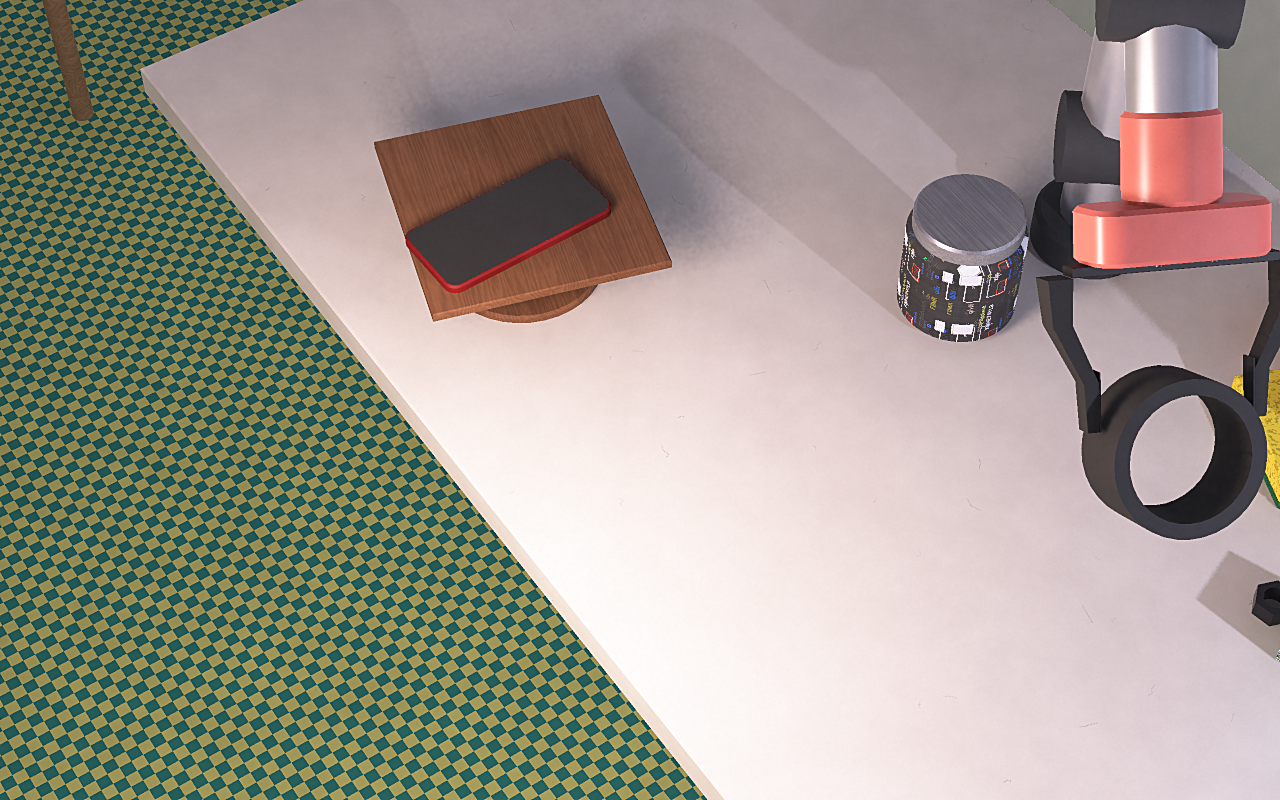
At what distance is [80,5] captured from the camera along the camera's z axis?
312.9 centimetres

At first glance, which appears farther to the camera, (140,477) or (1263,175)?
(140,477)

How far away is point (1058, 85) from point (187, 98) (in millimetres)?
717

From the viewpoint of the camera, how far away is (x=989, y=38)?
1.860 meters

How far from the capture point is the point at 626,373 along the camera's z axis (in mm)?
1624

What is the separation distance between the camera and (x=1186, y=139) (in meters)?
1.234

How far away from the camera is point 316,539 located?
2.538 m

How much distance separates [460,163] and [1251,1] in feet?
3.006

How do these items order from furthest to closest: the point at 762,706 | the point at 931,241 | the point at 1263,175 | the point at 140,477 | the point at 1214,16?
the point at 140,477, the point at 1263,175, the point at 931,241, the point at 762,706, the point at 1214,16

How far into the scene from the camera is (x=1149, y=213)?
1240 mm

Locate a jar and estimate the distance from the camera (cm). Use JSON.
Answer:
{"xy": [962, 258], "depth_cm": 157.4}

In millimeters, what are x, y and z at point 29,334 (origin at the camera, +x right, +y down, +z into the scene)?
(-756, -81, 2736)

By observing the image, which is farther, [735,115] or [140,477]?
[140,477]

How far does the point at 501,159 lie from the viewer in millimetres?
1667

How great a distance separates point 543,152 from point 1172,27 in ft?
1.901

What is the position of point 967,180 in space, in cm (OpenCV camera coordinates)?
(23.9, -16.1, 161.5)

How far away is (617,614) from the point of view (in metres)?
1.489

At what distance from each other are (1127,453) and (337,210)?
0.717m
